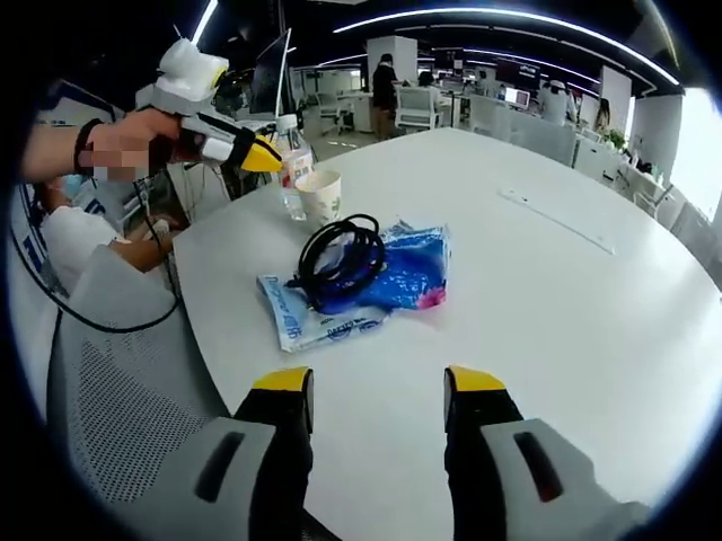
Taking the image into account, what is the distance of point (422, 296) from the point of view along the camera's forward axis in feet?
0.792

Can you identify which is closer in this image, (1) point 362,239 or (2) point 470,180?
(1) point 362,239

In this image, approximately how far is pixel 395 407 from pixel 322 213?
260mm

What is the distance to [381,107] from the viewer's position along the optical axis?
2.973 m

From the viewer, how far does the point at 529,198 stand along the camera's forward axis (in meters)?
0.434

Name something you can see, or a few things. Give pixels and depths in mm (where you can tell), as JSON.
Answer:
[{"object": "coiled black cable", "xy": [340, 257]}, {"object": "paper cup", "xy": [319, 195], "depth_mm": 302}, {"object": "plastic bottle", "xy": [293, 163], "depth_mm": 321}, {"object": "blue snack bag", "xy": [395, 271], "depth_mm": 263}]

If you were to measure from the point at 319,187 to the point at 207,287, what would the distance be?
0.767 ft

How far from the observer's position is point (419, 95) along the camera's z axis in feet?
7.578

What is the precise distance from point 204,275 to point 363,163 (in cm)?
46.1

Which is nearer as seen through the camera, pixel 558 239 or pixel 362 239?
pixel 362 239

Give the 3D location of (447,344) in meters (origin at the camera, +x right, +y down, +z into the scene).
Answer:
(0.074, 0.080, 0.217)

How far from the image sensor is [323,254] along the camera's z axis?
303 millimetres

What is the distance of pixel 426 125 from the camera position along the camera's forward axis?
8.091ft

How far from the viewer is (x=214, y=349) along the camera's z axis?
0.214 metres

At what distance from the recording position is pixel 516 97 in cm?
217.1

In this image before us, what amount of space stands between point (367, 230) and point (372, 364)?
158 mm

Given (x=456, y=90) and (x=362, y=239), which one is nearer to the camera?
(x=362, y=239)

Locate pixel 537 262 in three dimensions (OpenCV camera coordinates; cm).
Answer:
(24.5, -0.2, 29.2)
